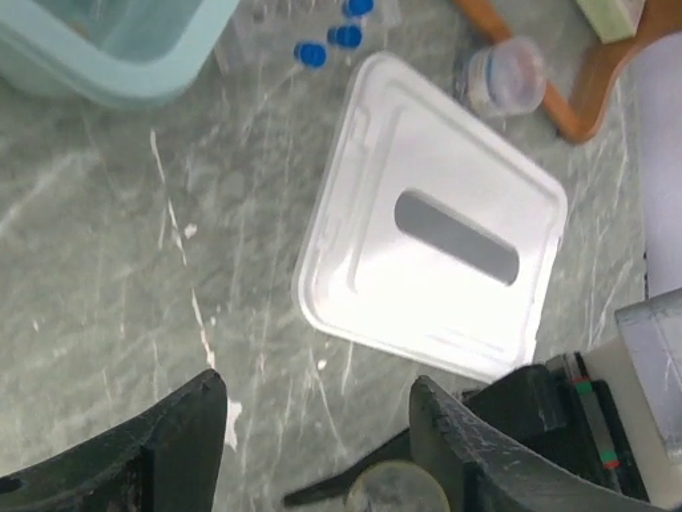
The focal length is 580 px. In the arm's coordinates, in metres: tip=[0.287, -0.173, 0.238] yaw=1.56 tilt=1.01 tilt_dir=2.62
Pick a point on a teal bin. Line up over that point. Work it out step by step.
Teal bin: at (89, 53)
Going straight down, the gripper lands at: (86, 317)
Error right in the image ≈ -0.036 m
Error up in the image ≈ 0.097 m
Image right, in the arm's axes = (cos(yaw), sin(yaw)) = (cos(1.56), sin(1.56)) = (0.011, 1.000)
Image up, in the arm's axes = (-sin(yaw), cos(yaw)) = (-1.000, 0.011)
Move = error right · image right + error up · image up = -0.036 · (0.011, 1.000) + 0.097 · (-1.000, 0.011) = (-0.097, -0.035) m
Goal = tip + move = (0.287, -0.173) + (-0.097, -0.035) = (0.190, -0.208) m
Length of the move = √((-0.097)² + (-0.035)²) = 0.103 m
Lined up already (within 0.02 m)? 0.103 ≥ 0.02, so no
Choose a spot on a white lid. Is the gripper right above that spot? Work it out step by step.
White lid: at (438, 222)
Going straight down, the gripper lands at: (86, 317)
Error right in the image ≈ 0.267 m
Error up in the image ≈ 0.070 m
Image right, in the arm's axes = (cos(yaw), sin(yaw)) = (cos(1.56), sin(1.56)) = (0.011, 1.000)
Image up, in the arm's axes = (-sin(yaw), cos(yaw)) = (-1.000, 0.011)
Move = error right · image right + error up · image up = 0.267 · (0.011, 1.000) + 0.070 · (-1.000, 0.011) = (-0.067, 0.268) m
Goal = tip + move = (0.287, -0.173) + (-0.067, 0.268) = (0.220, 0.095) m
Length of the move = √((-0.067)² + 0.268²) = 0.276 m
Lined up (within 0.02 m)? 0.276 ≥ 0.02, so no
